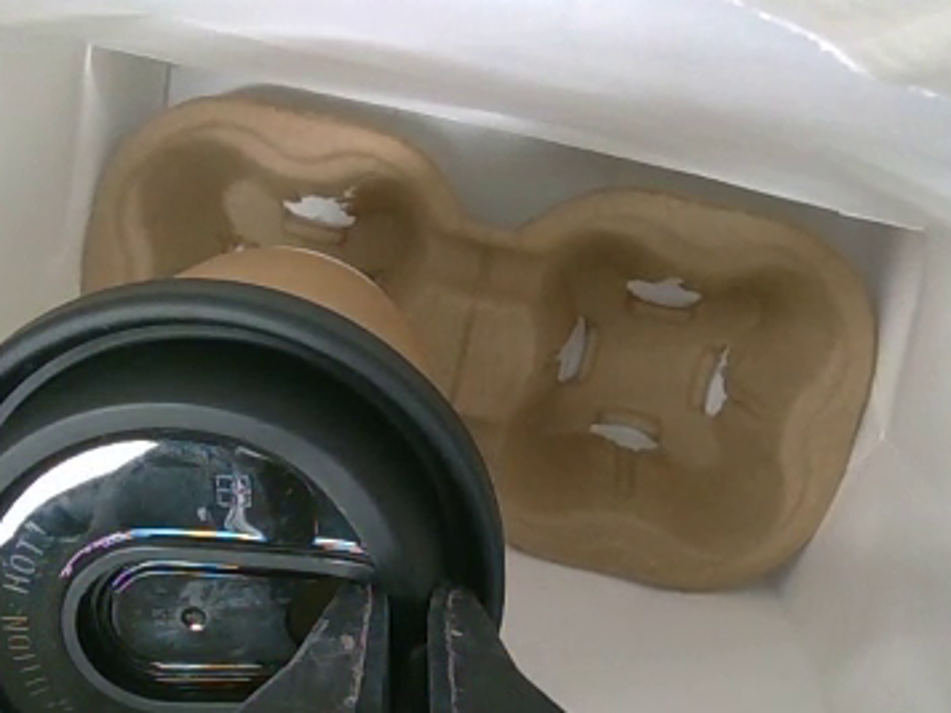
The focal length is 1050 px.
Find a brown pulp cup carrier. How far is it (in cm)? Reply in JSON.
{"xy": [653, 359], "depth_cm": 32.6}
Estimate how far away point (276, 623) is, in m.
0.148
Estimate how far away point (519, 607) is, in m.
0.357
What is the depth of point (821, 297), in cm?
31.3
